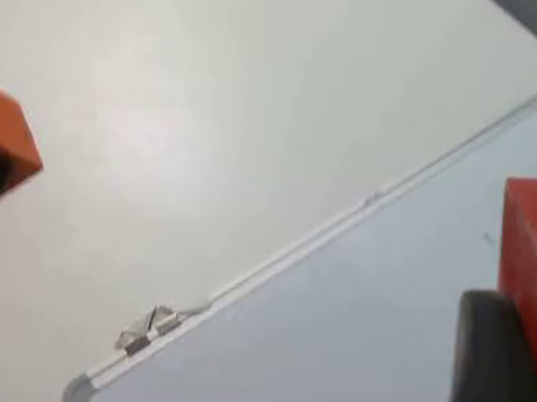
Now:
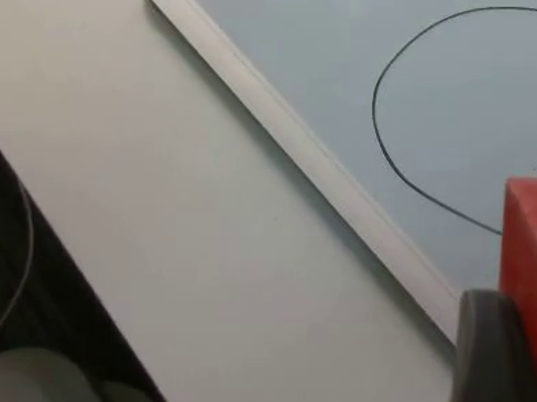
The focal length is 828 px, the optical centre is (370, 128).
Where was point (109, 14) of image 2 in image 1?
out of view
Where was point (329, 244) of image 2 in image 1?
out of view
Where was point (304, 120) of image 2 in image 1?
out of view
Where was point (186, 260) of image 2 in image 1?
out of view
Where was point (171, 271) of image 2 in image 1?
out of view
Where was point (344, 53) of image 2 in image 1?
out of view
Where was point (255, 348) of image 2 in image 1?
out of view
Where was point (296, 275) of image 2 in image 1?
out of view
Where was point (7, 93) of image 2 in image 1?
out of view
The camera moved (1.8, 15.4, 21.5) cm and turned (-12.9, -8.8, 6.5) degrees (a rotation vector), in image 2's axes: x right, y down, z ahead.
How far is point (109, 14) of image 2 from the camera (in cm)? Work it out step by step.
Match in image 1: out of view, so can't triangulate
Depth by eye ≈ 44.4 cm
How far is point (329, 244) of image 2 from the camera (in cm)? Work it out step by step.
Match in image 1: out of view, so can't triangulate
Depth by eye ≈ 37.6 cm
